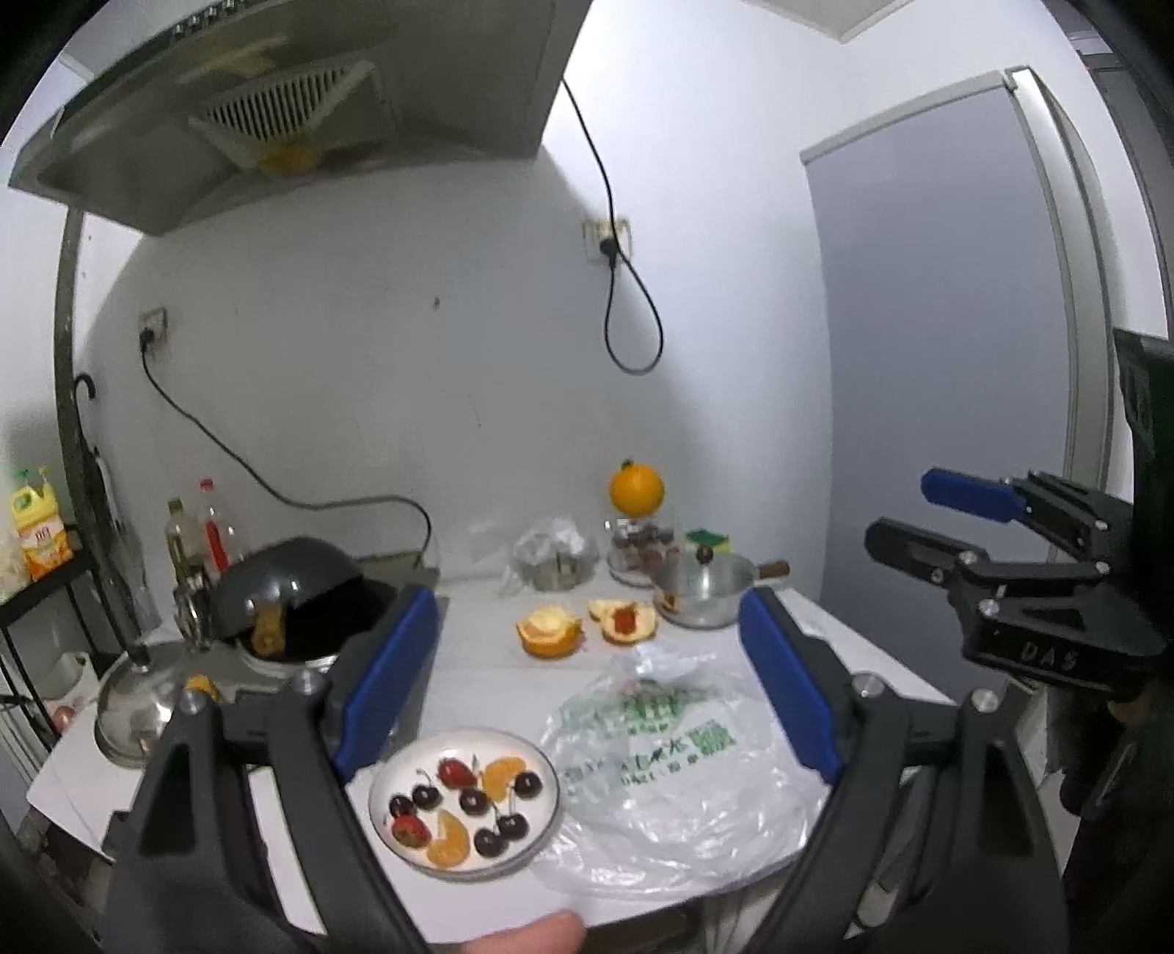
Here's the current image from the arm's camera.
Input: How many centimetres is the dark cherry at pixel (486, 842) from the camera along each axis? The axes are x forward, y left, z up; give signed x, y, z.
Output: 27.9, 8.3, -31.1
